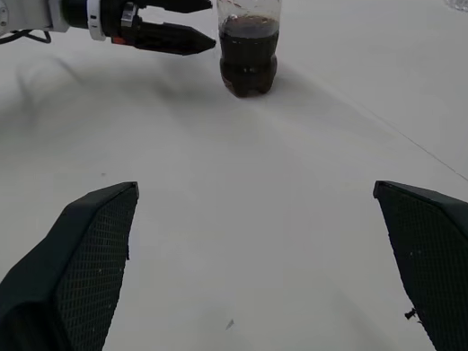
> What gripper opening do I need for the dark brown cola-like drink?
0.053m
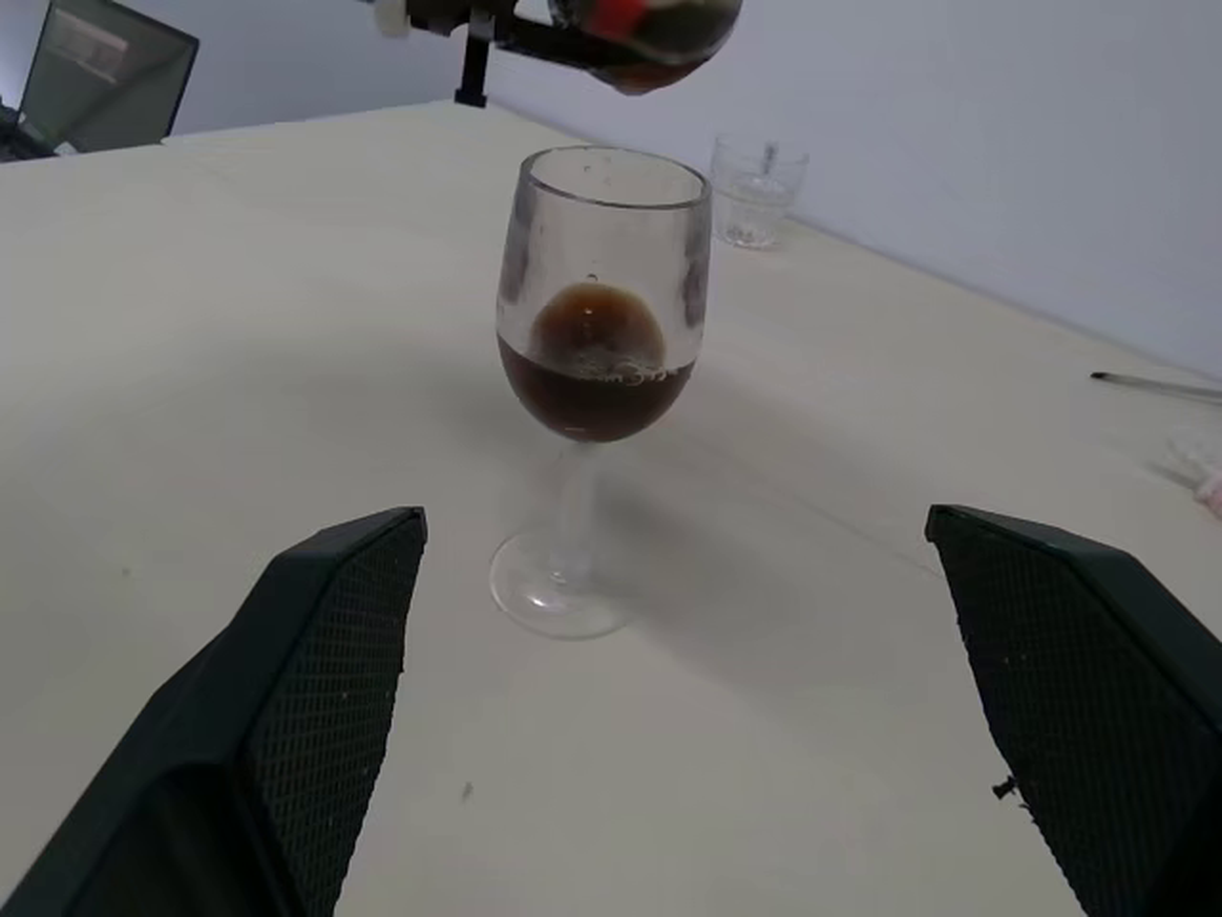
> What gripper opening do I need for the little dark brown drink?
0.051m
